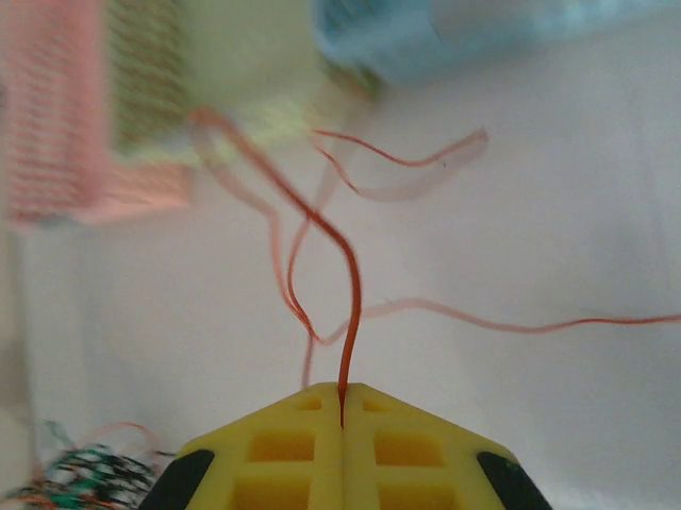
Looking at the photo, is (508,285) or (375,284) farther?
(375,284)

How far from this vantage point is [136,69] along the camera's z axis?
356 mm

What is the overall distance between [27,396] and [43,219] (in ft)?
1.521

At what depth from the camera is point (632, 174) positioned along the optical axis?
0.714 feet

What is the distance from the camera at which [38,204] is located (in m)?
0.468

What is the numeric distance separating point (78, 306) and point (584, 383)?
1.853ft

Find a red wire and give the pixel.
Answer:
(347, 278)

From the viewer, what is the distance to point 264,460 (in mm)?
72

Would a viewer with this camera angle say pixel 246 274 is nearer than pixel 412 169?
No

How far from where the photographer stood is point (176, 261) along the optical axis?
1.396ft

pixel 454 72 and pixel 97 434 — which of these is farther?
pixel 97 434

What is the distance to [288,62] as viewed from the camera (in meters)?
0.337

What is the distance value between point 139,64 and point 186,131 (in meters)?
0.128

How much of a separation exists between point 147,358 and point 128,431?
99 millimetres

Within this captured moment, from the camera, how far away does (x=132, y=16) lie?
356mm

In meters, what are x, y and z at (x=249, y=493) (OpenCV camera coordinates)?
(-0.013, 0.035, 0.061)

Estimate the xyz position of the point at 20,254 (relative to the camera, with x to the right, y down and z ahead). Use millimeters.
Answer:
(-489, -1, 637)

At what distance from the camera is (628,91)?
0.218m
